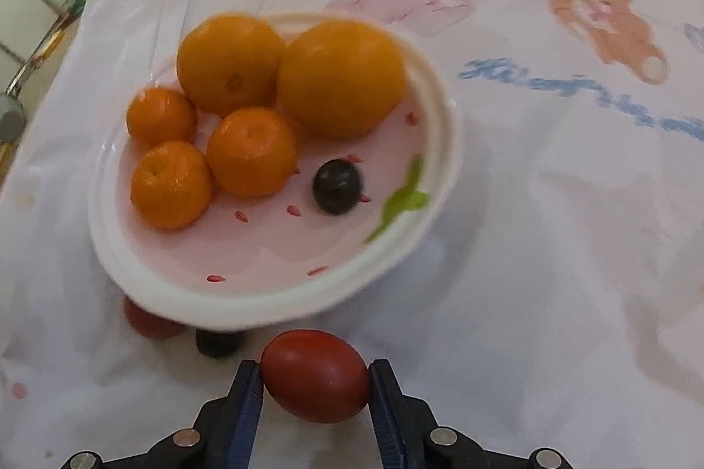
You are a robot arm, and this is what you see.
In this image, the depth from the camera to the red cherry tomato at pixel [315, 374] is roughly 4.3 inches.
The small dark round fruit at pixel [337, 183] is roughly 0.9 inches across.
